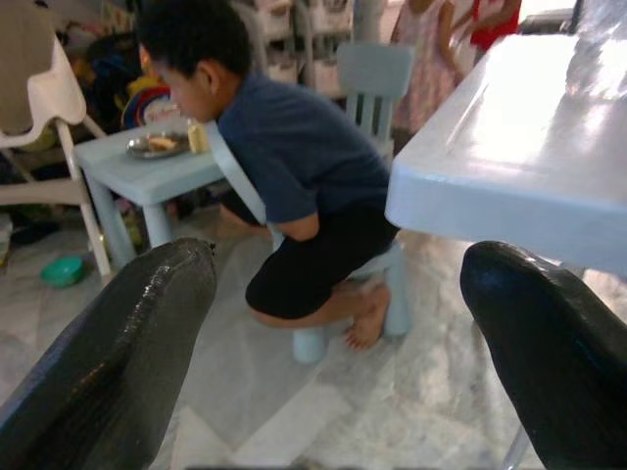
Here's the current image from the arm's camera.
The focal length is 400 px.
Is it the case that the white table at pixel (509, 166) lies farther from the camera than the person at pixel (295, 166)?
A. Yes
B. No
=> B
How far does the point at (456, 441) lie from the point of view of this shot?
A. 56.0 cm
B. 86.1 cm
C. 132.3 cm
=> B
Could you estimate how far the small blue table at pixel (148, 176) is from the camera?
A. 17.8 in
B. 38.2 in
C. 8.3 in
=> B
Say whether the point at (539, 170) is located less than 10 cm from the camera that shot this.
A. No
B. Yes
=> A
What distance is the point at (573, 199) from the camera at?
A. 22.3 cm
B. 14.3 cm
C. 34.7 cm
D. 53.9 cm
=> A
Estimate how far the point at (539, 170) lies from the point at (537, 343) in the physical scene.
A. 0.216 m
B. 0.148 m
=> A
